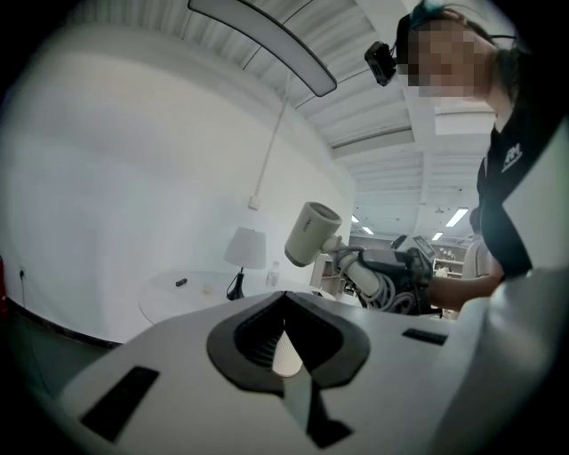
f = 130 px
What's the length of the vector from the point at 183,156 to the dryer at 311,234? Roughly is fine. Spell it out.
Answer:
Ninety-eight centimetres.
Give the depth of the dryer at 311,234 relative to the camera. Roughly is fine. Spell it out.
Answer:
Twenty-one centimetres.
Tell me how far into the scene the point at 365,269 sits, measured from the camera. Roughly is fine. Spell it out.
Answer:
Seventeen centimetres.
In terms of depth, which comes first from the camera: the point at 183,156 or the point at 360,184?
Answer:
The point at 183,156.
the depth at the point at 337,202? Roughly is fine. Spell it out.
Answer:
One hundred ninety-nine centimetres.
How long would a straight line from the point at 337,202 to the point at 360,184 be? Roughly is fine. Spell it out.
Answer:
One hundred twenty-four centimetres.
What's the distance from my viewpoint to the point at 342,201? Roughly is fine. Spell it out.
Answer:
Two hundred thirteen centimetres.
camera to the point at 198,151 distance pls
Roughly is fine. Spell it out.
Answer:
Seventy-five centimetres.
